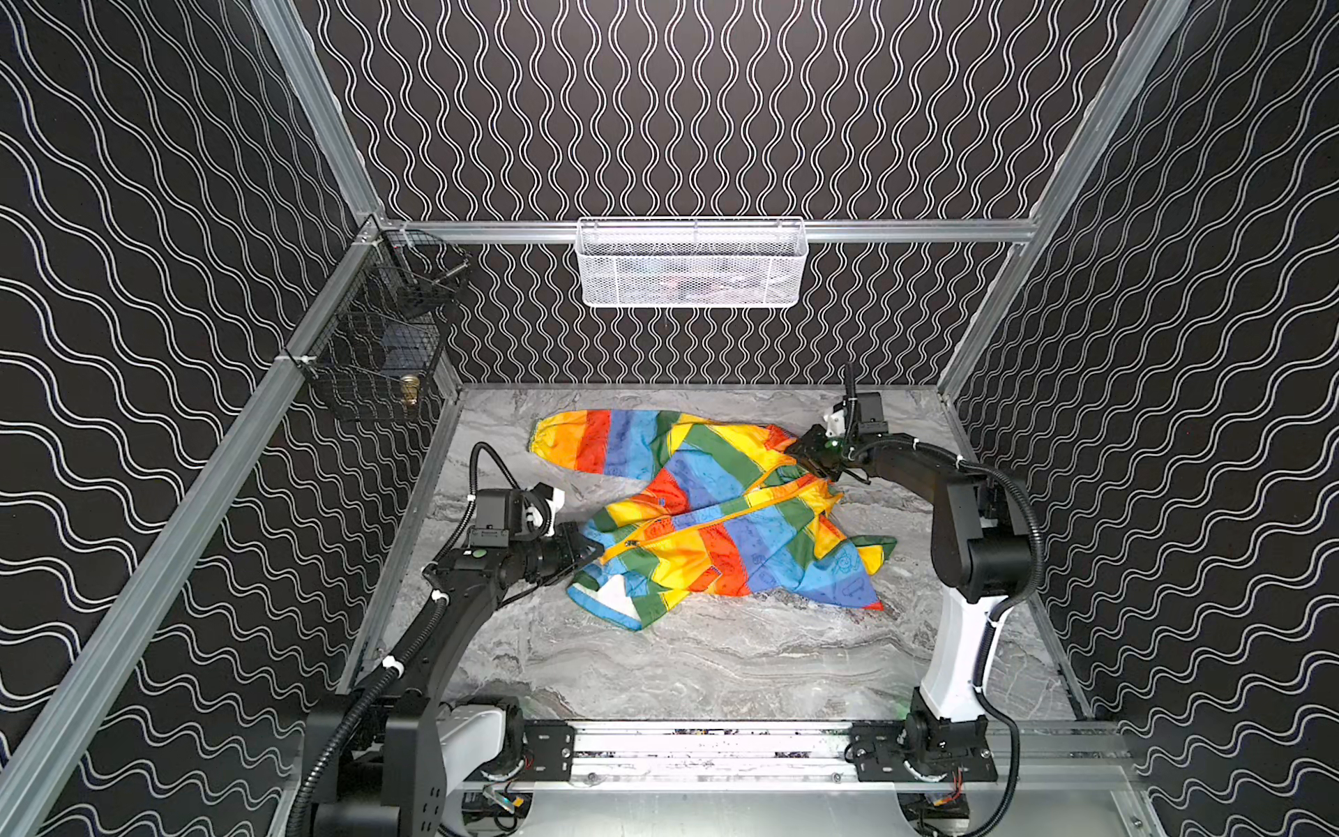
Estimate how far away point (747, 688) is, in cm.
81.9
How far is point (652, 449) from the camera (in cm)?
109.5
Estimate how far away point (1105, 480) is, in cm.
79.8
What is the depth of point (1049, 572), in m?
0.93
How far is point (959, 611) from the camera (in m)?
0.59
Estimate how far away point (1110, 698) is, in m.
0.79
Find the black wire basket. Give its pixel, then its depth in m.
(374, 356), 0.955 m
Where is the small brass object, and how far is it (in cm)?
(409, 382), 82.3 cm
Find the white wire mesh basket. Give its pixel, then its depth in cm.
(752, 270), 96.4 cm
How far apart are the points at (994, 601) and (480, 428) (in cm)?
98.5
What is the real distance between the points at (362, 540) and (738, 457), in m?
0.71
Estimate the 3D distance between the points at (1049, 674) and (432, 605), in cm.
92.0
